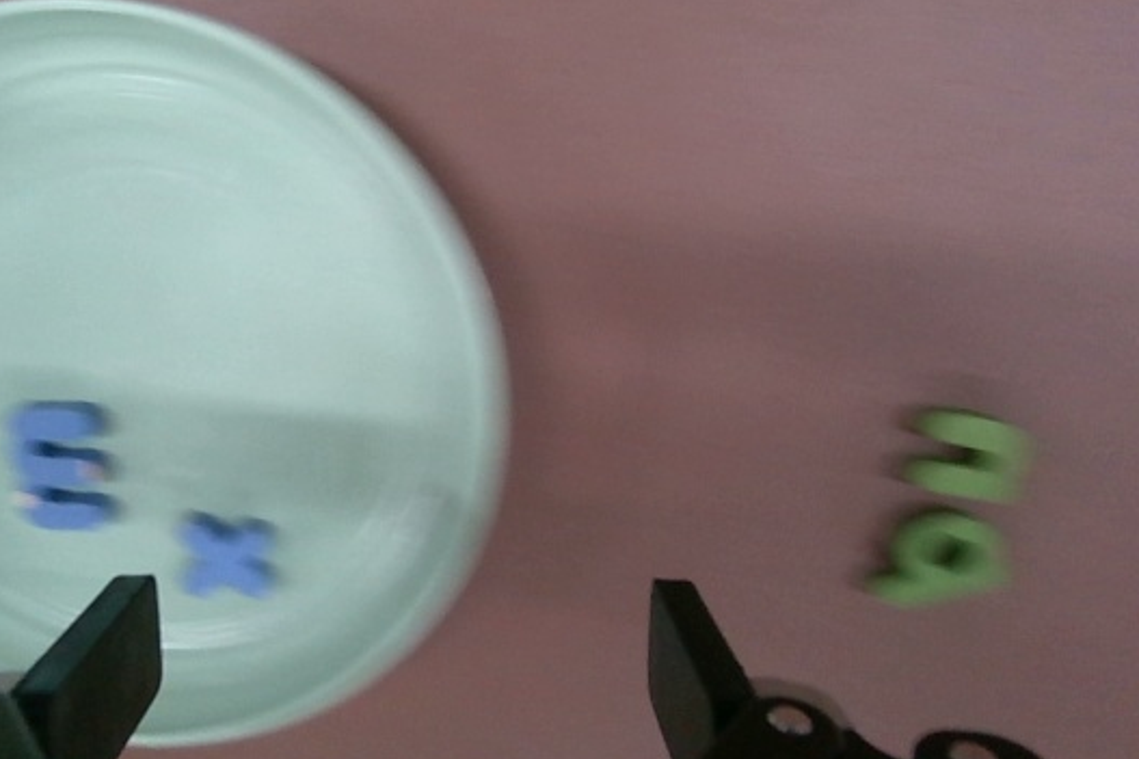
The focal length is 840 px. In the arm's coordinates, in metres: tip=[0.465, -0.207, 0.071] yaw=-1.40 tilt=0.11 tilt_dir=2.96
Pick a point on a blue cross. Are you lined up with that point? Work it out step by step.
Blue cross: at (225, 550)
Spot straight below the gripper: (427, 496)
Gap right in the picture ≈ -0.058 m
Gap up in the picture ≈ -0.019 m
Picture right, in the arm's axes = (cos(yaw), sin(yaw)) = (cos(-1.40), sin(-1.40)) = (0.170, -0.985)
Picture up, in the arm's axes = (-sin(yaw), cos(yaw)) = (0.985, 0.170)
Move = gap right × picture right + gap up × picture up = -0.058 × (0.170, -0.985) + (-0.019) × (0.985, 0.170) = (-0.029, 0.054) m
Goal = tip + move = (0.465, -0.207) + (-0.029, 0.054) = (0.436, -0.153) m
Length of the move = √((-0.029)² + 0.054²) = 0.061 m
Lined up (within 0.02 m)? 0.061 ≥ 0.02, so no
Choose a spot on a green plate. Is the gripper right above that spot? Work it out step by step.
Green plate: at (100, 202)
Spot straight below the gripper: (427, 496)
Gap right in the picture ≈ -0.086 m
Gap up in the picture ≈ 0.080 m
Picture right, in the arm's axes = (cos(yaw), sin(yaw)) = (cos(-1.40), sin(-1.40)) = (0.170, -0.985)
Picture up, in the arm's axes = (-sin(yaw), cos(yaw)) = (0.985, 0.170)
Move = gap right × picture right + gap up × picture up = -0.086 × (0.170, -0.985) + 0.080 × (0.985, 0.170) = (0.064, 0.098) m
Goal = tip + move = (0.465, -0.207) + (0.064, 0.098) = (0.529, -0.109) m
Length of the move = √(0.064² + 0.098²) = 0.117 m
Lined up (within 0.02 m)? 0.117 ≥ 0.02, so no
